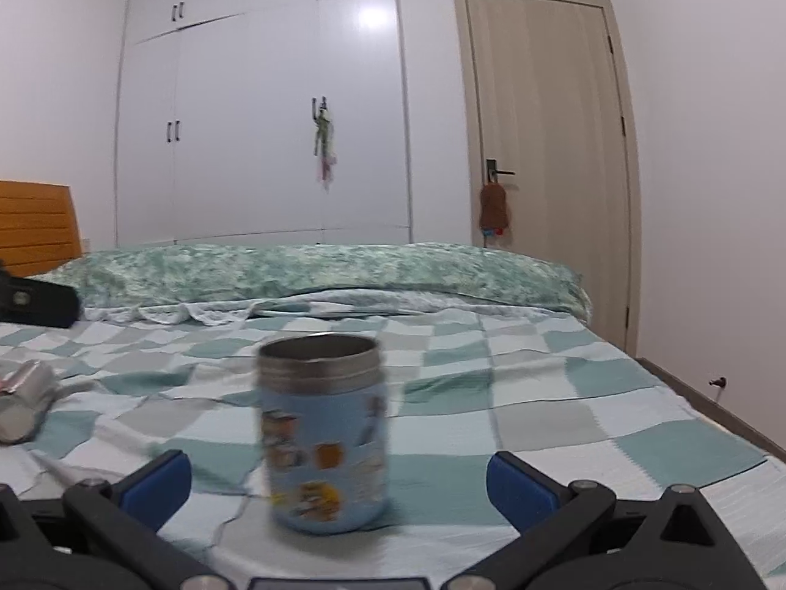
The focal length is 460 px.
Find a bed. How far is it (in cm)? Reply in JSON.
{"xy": [552, 394], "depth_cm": 43.8}
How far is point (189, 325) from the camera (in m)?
0.98
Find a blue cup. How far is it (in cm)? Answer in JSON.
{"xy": [324, 434], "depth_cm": 24.0}
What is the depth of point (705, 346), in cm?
141.8
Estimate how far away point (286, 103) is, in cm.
208.4
